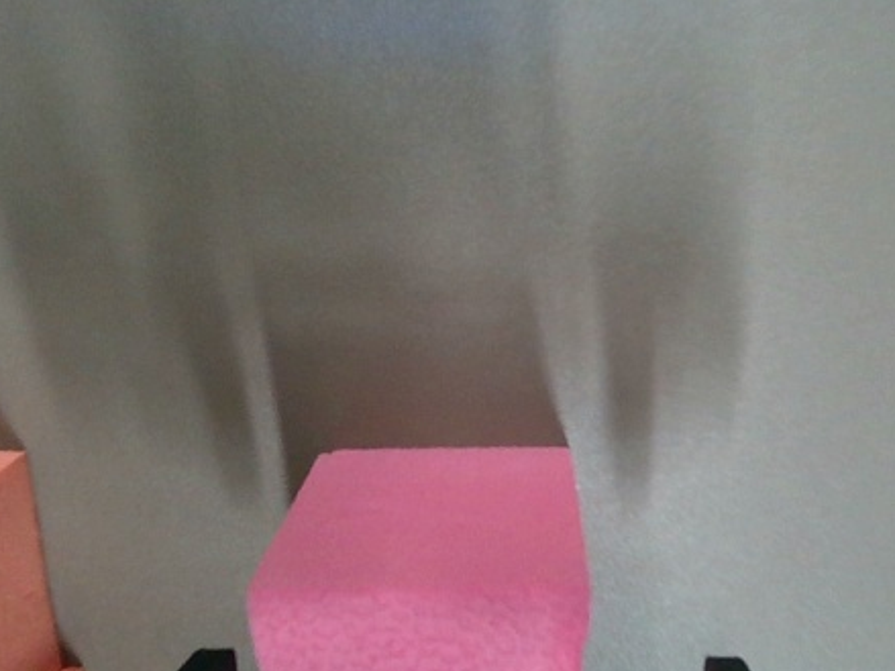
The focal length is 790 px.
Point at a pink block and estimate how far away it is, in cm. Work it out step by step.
Pixel: (418, 594)
Opposite edges: (258, 655), (582, 650)
Size in pixels = √((582 - 258)² + (655 - 650)²) = 324 px
Physical size ≈ 5.3 cm
Distance from the camera = focal length × physical size / size in pixels = 790 × 5.3 / 324 = 12.9 cm
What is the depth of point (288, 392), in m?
0.18
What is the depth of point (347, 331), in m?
0.18
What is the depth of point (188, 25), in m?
0.16
